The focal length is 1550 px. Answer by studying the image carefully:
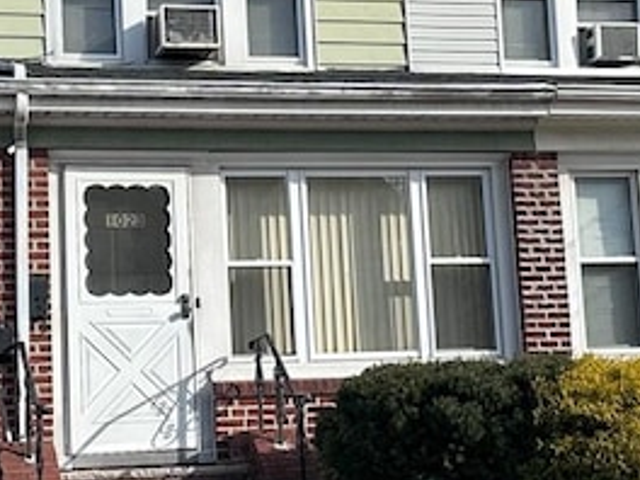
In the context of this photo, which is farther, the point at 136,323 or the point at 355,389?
the point at 136,323

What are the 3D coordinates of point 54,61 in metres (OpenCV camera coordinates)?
(-2.17, -1.46, 12.54)

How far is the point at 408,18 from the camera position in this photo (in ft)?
44.6

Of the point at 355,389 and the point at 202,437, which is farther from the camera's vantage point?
the point at 202,437

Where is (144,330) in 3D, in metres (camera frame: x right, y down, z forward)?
(-1.29, 0.67, 11.33)

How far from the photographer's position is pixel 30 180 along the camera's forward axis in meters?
11.0

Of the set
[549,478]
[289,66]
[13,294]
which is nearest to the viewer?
[549,478]

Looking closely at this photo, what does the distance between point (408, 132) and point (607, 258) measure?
199 centimetres

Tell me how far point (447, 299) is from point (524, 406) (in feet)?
11.3

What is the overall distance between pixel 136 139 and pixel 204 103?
23.0 inches

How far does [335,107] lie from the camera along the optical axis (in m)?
11.6

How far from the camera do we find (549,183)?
40.4 ft

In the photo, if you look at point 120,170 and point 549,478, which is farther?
point 120,170

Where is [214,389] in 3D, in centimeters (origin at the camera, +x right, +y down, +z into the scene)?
(-77, 109, 1135)

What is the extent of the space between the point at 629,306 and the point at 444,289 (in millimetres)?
1600

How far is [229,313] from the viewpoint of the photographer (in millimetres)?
11626

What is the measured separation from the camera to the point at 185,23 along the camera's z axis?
41.0 ft

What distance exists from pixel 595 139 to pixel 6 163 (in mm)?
4689

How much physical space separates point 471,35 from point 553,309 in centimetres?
283

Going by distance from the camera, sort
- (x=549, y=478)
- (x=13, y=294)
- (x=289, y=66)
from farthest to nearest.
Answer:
1. (x=289, y=66)
2. (x=13, y=294)
3. (x=549, y=478)

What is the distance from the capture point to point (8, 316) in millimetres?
10819

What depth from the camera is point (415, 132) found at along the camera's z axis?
1207 cm

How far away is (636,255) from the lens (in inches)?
499
